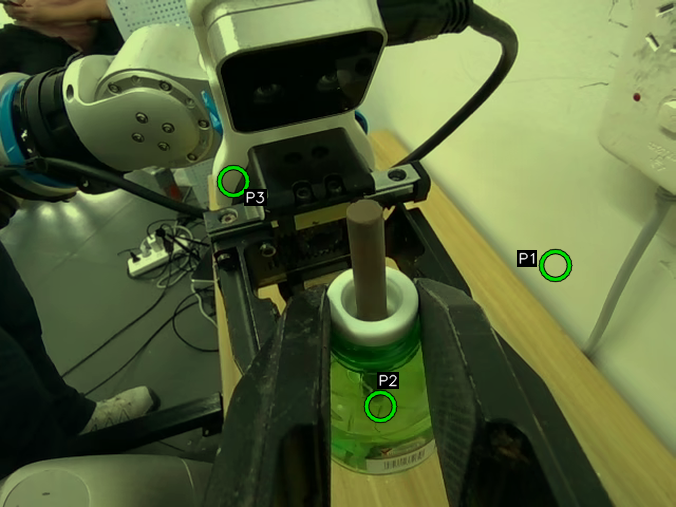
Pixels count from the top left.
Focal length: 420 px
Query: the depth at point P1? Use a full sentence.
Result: The camera's distance to point P1 comes out to 403 mm.
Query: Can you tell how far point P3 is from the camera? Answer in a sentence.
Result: Relative to the camera, point P3 sits at a depth of 153 mm.
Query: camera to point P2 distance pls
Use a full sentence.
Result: The camera's distance to point P2 comes out to 103 mm.
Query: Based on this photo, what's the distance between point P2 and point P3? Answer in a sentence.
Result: In the real scene, point P2 and point P3 are separated by 95 mm, point to point.
